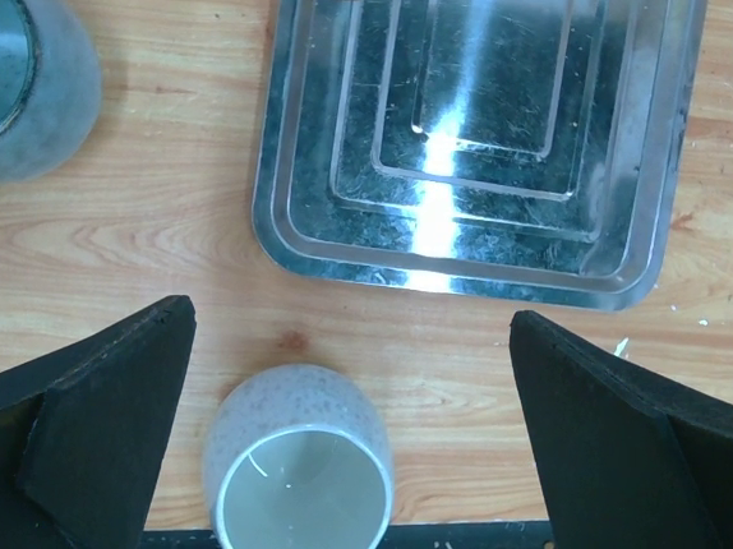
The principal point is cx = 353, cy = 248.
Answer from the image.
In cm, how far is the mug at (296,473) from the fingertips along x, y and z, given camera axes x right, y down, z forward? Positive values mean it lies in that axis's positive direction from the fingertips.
-3.2, 11.3, 17.2

